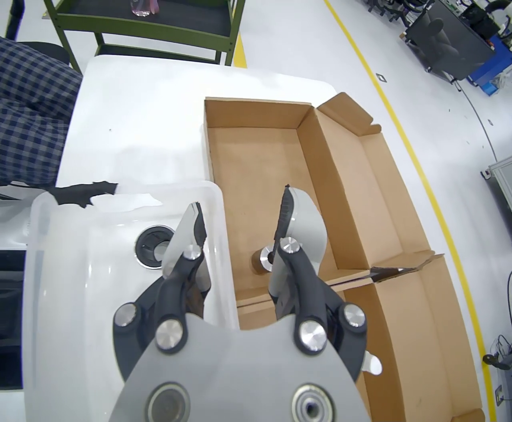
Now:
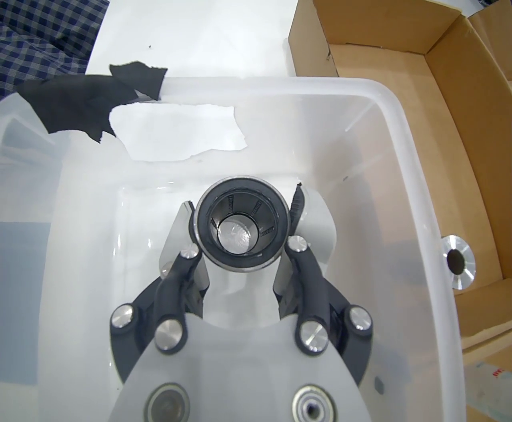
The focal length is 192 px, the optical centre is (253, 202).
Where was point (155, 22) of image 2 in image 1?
[113, 111]
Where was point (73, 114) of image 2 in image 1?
[74, 199]
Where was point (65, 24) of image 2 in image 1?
[40, 92]
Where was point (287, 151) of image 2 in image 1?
[187, 204]
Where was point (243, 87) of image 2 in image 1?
[151, 187]
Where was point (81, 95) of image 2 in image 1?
[79, 193]
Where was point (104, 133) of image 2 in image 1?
[87, 205]
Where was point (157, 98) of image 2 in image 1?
[114, 193]
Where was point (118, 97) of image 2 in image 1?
[96, 193]
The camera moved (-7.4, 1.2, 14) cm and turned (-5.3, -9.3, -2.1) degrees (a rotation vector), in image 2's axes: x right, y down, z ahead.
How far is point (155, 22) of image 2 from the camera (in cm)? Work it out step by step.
Match in image 1: (113, 111)
Lens distortion: too large to triangulate
Estimated depth ≈ 21.7 cm
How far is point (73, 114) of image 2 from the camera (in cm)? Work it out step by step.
Match in image 1: (74, 199)
Lens distortion: too large to triangulate
Estimated depth ≈ 8.5 cm
